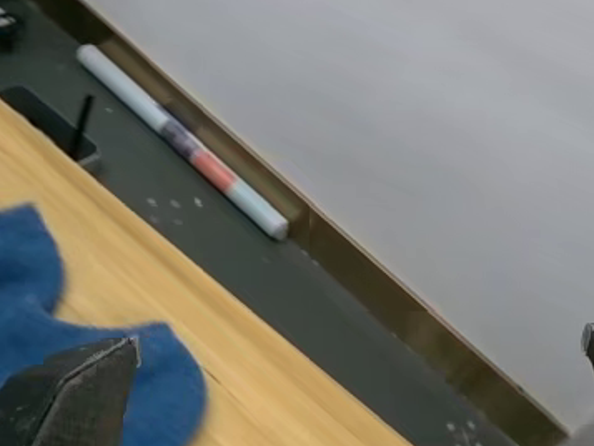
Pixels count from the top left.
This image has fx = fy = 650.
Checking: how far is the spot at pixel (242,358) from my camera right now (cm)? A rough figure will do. 28 cm.
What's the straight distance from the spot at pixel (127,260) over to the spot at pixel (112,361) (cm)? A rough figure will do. 21 cm.
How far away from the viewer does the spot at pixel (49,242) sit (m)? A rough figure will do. 0.30 m.
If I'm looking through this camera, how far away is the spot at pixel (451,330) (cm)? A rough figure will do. 117 cm.
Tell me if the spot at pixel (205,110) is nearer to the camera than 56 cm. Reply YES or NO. NO.
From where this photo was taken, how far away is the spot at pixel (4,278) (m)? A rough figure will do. 0.28 m.
